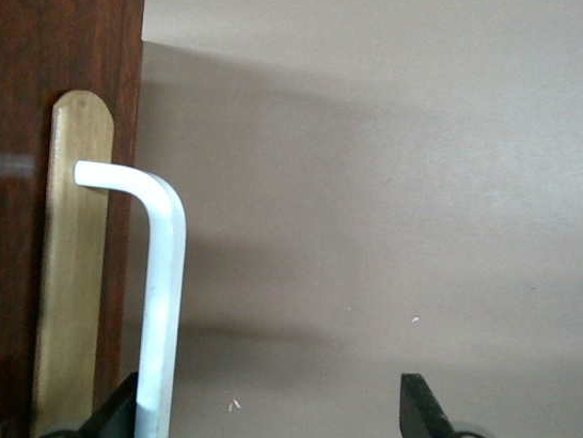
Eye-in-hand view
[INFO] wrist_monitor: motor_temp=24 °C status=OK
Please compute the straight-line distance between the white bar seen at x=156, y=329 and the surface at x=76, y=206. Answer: 1.9 in
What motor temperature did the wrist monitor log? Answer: 24 °C
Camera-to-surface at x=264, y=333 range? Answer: 10.8 in
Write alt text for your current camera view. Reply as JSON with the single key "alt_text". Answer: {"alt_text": "A white bent handle on a brass-coloured plate, fixed to a dark reddish-brown wooden panel, with a plain grey-beige surface behind."}
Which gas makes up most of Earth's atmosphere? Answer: Nitrogen
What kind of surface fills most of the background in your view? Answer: A plain, smooth grey-beige surface
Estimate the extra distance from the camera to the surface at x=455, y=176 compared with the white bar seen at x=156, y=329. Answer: 5.3 in
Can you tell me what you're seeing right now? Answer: I see a white bent handle mounted on a gold-toned plate on dark brown wood, against a plain greyish surface with a few small pale specks, and the dark tips of a gripper at the bottom edge.
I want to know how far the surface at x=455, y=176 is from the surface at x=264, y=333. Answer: 6.3 in
